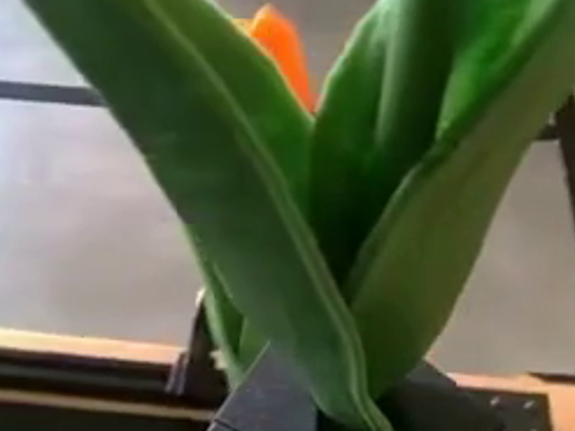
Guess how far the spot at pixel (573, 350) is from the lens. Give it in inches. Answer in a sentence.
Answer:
The spot at pixel (573, 350) has a depth from the camera of 60.6 in.
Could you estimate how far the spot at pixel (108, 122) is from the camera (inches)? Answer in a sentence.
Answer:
The distance between the lens and the spot at pixel (108, 122) is 78.1 in.
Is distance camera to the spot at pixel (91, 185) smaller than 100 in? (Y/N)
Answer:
Y
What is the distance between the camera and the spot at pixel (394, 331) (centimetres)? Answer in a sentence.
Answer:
In this image, the depth of the spot at pixel (394, 331) is roughly 9.0 cm.
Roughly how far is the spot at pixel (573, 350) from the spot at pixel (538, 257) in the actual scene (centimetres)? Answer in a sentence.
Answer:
Going straight from the spot at pixel (573, 350) to the spot at pixel (538, 257) covers 24.8 cm.
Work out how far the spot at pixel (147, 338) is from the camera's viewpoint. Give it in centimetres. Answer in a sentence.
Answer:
The distance between the lens and the spot at pixel (147, 338) is 152.6 cm.
